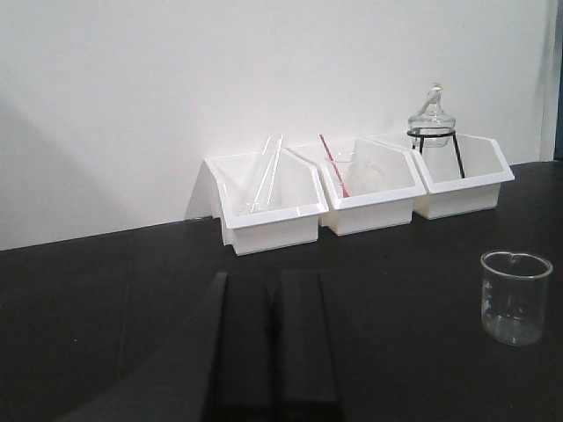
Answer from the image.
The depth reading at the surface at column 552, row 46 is 93 centimeters.
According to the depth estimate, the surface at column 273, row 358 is 8 centimeters from the camera.
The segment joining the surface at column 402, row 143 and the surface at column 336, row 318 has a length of 82 centimeters.
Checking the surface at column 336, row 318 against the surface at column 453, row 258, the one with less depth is the surface at column 336, row 318.
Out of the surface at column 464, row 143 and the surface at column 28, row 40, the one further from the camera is the surface at column 464, row 143.
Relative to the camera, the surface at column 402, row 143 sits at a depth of 87 centimeters.
